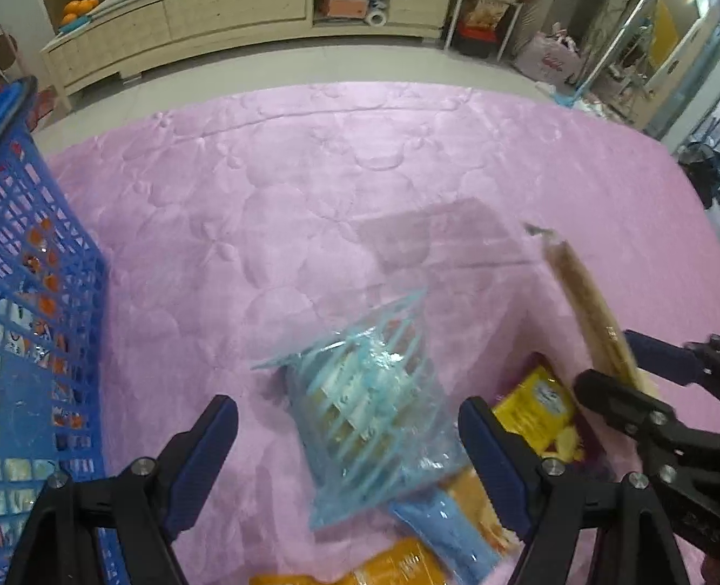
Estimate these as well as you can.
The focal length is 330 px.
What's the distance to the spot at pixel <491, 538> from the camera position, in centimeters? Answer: 10.6 centimeters
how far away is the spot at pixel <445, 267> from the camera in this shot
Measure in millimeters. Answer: 184 millimeters
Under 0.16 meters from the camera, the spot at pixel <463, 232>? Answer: No
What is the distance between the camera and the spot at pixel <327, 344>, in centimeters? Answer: 12.4 centimeters
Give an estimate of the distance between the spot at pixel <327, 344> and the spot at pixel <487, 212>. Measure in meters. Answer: 0.148 meters
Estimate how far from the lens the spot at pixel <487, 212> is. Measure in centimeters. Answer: 20.6 centimeters
